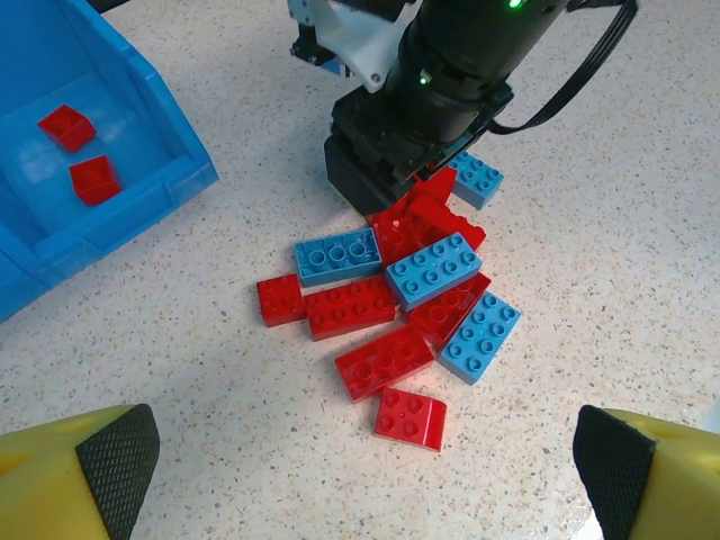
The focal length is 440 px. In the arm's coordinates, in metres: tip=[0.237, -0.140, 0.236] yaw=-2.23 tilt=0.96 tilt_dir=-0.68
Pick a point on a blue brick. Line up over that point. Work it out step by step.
Blue brick: at (421, 276)
Where the gripper would land: (358, 477)
Offset right in the picture ≈ 0.043 m
Offset up in the picture ≈ 0.129 m
Picture right, in the arm's axes = (cos(yaw), sin(yaw)) = (cos(-2.23), sin(-2.23)) = (-0.612, -0.790)
Picture up, in the arm's axes = (-sin(yaw), cos(yaw)) = (0.790, -0.612)
Move = offset right * picture right + offset up * picture up = 0.043 * (-0.612, -0.790) + 0.129 * (0.790, -0.612) = (0.076, -0.113) m
Goal = tip + move = (0.237, -0.140) + (0.076, -0.113) = (0.313, -0.253) m
Distance to move = sqrt(0.076^2 + (-0.113)^2) = 0.136 m
Lined up already (within 0.02 m)? 0.136 >= 0.02, so no
